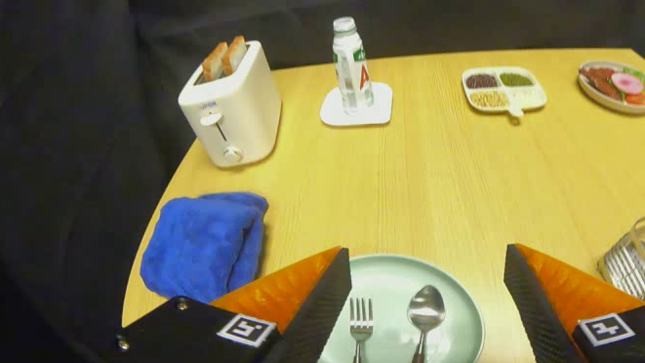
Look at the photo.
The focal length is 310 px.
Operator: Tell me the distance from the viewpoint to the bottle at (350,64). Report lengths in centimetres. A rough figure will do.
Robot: Depth: 45 centimeters.
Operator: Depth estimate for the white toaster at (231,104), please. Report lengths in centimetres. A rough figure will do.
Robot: Around 42 centimeters.
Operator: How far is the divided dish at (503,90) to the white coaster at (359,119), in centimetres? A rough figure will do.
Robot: Roughly 29 centimeters.
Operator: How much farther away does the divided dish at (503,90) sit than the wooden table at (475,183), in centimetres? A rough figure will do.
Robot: The gap is 10 centimeters.
